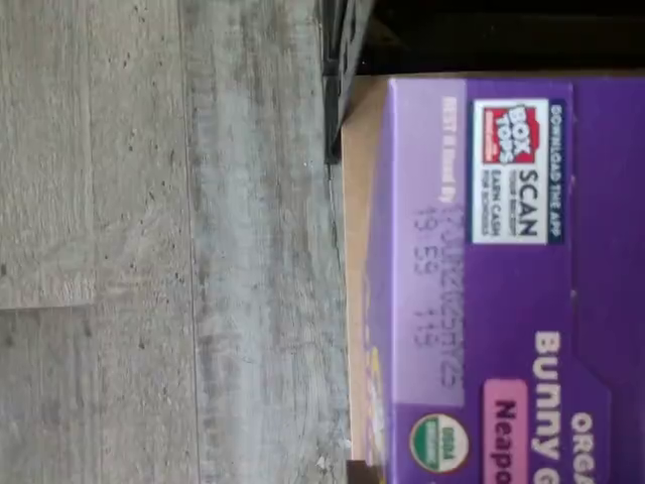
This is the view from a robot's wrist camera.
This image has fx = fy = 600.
Is the camera more than 50 cm away from the grey floor near [152, 253]? No
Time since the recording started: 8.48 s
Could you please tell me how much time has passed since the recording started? 8.48 s
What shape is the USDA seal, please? Round
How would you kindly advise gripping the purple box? Gently, so the carton isn't crushed
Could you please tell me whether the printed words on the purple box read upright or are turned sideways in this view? The words on the purple box are turned sideways.
At what distance from the camera does point [115, 230] appear? 36.8 cm
Measure the straight-line distance from point [197, 356] to the grey floor near [152, 253]. 6.8 cm
